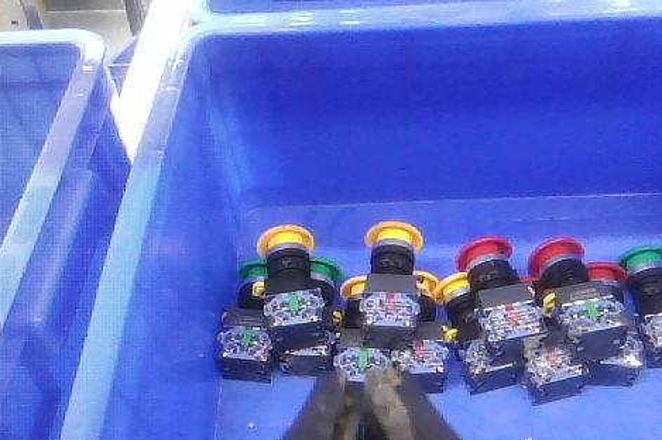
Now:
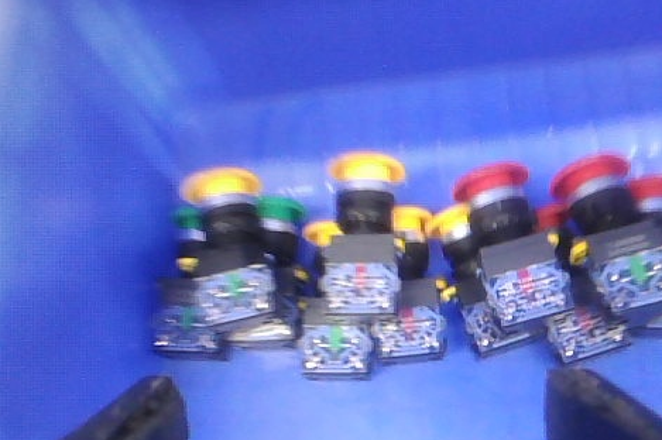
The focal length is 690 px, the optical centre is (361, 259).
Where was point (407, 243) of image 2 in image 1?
[422, 291]
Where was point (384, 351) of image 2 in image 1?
[401, 370]
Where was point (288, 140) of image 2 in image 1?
[327, 233]
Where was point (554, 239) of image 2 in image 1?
[531, 290]
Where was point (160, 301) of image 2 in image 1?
[227, 324]
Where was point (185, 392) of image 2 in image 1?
[231, 404]
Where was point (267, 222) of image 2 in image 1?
[314, 274]
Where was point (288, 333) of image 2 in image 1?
[325, 354]
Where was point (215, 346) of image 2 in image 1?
[267, 359]
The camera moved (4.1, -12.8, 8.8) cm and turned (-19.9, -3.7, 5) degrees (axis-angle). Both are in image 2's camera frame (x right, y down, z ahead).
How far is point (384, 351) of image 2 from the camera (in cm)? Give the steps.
In image 1: (401, 370)
Lens distortion: small
Without the rotation = (401, 370) rotated by (19.9, 3.7, -5) degrees = (446, 122)
Disparity in y = 122 − 351 = -229 px
Pixels from centre = 122 − 259 = -137 px
Depth = (focal length × move down − pixels from centre × move ahead) / disparity = (690 × (-12.8) − (-137) × 8.8) / (-229) = (-8832 − (-1205.6)) / (-229) = -7626.4 / (-229) = 33.3 cm
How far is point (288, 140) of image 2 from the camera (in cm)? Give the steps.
In image 1: (327, 233)
Lens distortion: small
Without the rotation = (327, 233) rotated by (19.9, 3.7, -5) degrees = (358, -19)
Disparity in y = -19 − 140 = -159 px
Pixels from centre = -19 − 259 = -278 px
Depth = (focal length × move down − pixels from centre × move ahead) / disparity = (690 × (-12.8) − (-278) × 8.8) / (-159) = (-8832 − (-2446.4)) / (-159) = -6385.6 / (-159) = 40.2 cm
